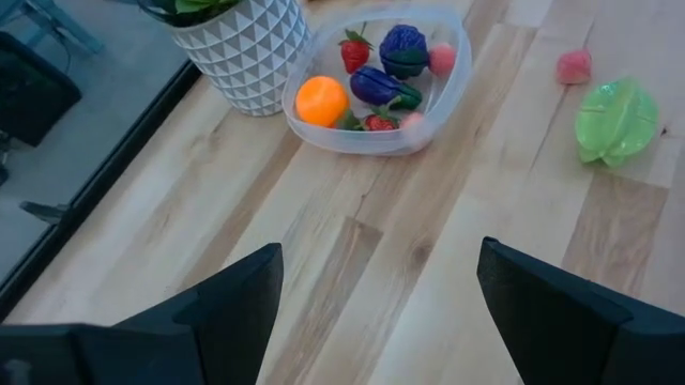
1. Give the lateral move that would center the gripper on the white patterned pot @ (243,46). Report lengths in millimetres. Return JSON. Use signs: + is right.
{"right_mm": -109}
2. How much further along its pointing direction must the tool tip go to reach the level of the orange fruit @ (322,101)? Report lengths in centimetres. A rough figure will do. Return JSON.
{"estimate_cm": 24}
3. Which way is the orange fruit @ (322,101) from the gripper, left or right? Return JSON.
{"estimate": "left"}
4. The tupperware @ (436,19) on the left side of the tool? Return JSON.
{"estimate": false}
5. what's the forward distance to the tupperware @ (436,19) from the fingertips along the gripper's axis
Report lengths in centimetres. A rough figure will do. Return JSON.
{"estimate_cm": 28}
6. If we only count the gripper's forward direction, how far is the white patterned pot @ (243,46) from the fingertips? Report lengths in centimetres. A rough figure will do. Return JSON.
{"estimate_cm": 26}
